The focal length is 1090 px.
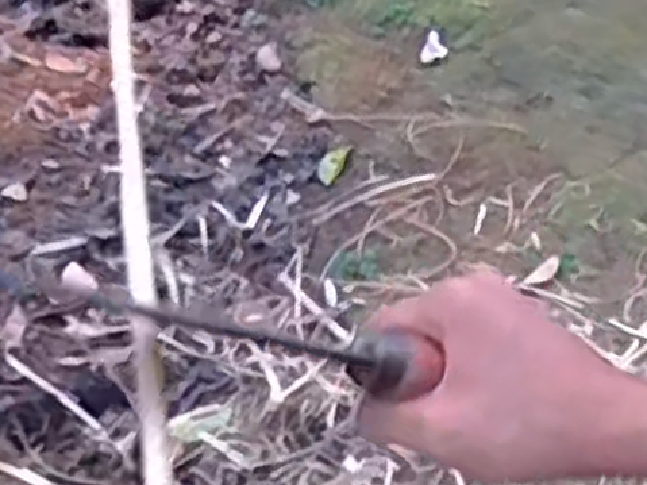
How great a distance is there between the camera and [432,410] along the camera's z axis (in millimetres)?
428

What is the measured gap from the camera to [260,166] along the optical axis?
5.105 ft

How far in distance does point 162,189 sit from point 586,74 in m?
0.608

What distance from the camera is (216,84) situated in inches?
69.56

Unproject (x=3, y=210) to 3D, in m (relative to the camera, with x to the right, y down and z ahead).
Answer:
(-0.417, -0.043, 1.525)

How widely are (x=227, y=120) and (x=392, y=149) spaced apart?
0.320m

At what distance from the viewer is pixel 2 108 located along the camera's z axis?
172.5cm

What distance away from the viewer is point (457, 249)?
1.263 metres

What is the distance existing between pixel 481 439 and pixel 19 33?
5.897 feet

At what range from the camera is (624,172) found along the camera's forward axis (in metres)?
1.297

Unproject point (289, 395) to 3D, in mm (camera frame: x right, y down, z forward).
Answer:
(-34, 164, 1185)

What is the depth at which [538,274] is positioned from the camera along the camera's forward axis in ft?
3.929

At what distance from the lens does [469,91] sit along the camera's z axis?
152.8 centimetres

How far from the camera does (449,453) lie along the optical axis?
42.7 cm

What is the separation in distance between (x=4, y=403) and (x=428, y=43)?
2.652 feet

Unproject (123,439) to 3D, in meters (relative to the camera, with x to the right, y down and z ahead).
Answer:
(-0.202, 0.203, 1.163)

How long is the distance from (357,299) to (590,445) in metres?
0.832
